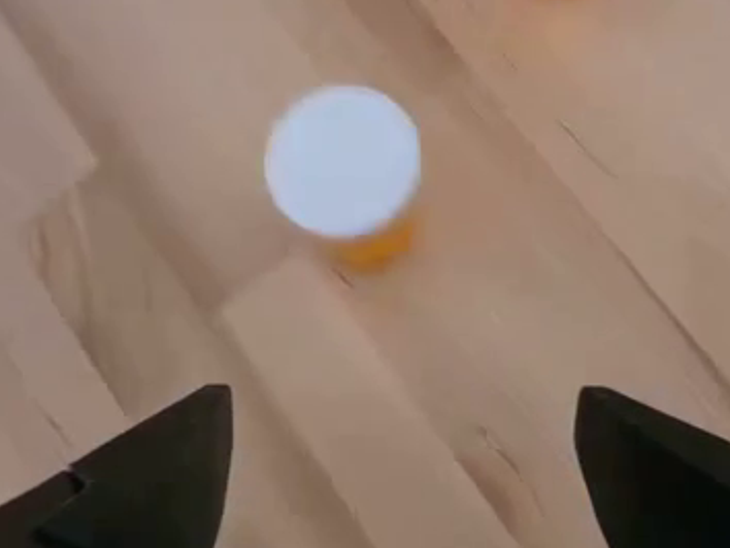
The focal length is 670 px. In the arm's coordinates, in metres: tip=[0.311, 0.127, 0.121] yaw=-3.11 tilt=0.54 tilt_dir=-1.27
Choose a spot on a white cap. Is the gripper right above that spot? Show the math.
White cap: pixel (343, 145)
Where the gripper would land: (434, 406)
Error right in the image ≈ -0.022 m
Error up in the image ≈ 0.072 m
Image right, in the arm's axes = (cos(yaw), sin(yaw)) = (cos(-3.11), sin(-3.11)) = (-1.000, -0.032)
Image up, in the arm's axes = (-sin(yaw), cos(yaw)) = (0.032, -1.000)
Move = error right × image right + error up × image up = -0.022 × (-1.000, -0.032) + 0.072 × (0.032, -1.000) = (0.024, -0.071) m
Goal = tip + move = (0.311, 0.127) + (0.024, -0.071) = (0.335, 0.056) m
Distance to move = √(0.024² + (-0.071)²) = 0.075 m
Lined up (within 0.02 m)? 0.075 ≥ 0.02, so no
